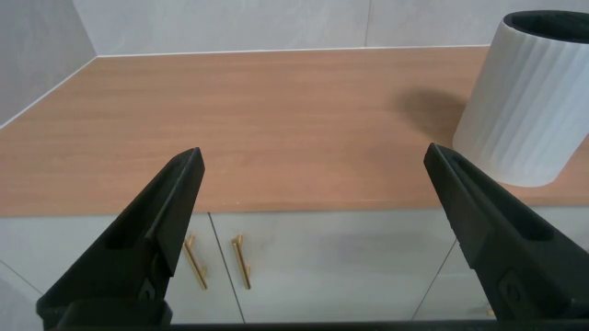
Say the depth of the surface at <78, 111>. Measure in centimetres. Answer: approximately 62.3 centimeters
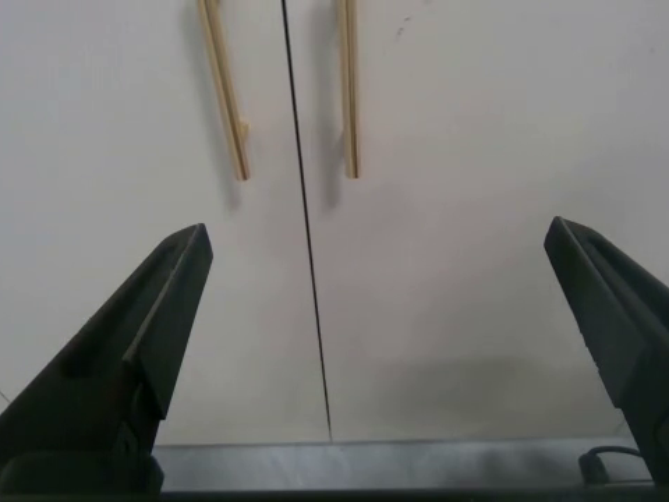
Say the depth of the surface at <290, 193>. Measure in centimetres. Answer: approximately 35.7 centimeters
